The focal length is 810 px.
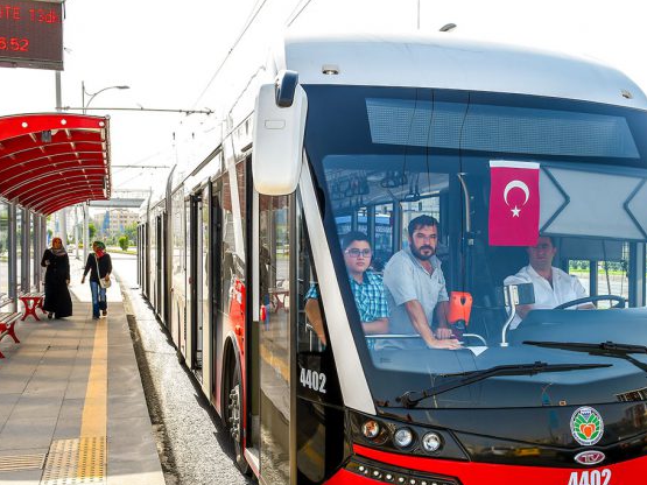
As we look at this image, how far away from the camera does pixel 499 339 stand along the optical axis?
11.8 feet

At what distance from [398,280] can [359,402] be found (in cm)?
58

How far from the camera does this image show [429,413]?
3402mm

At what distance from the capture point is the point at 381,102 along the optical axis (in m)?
3.90

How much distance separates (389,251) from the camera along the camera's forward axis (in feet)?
12.2

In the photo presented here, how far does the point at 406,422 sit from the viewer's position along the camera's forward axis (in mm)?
3398

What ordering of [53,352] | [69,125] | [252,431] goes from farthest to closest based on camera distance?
[53,352] → [69,125] → [252,431]

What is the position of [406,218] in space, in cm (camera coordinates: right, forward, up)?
(38, 374, 11)

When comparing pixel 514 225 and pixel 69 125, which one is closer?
pixel 514 225

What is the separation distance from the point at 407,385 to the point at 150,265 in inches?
658

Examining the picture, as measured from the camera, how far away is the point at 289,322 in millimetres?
3935

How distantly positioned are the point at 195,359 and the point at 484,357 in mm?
5929

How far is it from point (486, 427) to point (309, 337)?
2.95ft

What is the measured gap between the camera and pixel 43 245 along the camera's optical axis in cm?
2426

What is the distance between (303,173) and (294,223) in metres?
0.25

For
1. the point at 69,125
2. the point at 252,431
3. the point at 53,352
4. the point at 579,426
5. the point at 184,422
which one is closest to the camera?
the point at 579,426

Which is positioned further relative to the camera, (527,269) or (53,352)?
(53,352)

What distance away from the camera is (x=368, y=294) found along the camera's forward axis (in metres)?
3.64

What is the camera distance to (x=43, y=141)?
10813 mm

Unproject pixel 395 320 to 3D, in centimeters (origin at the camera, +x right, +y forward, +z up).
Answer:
(32, 362, -35)

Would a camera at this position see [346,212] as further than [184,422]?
No

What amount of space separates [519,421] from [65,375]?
7.81 metres

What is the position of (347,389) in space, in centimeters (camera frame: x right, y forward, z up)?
(11, 350, -64)
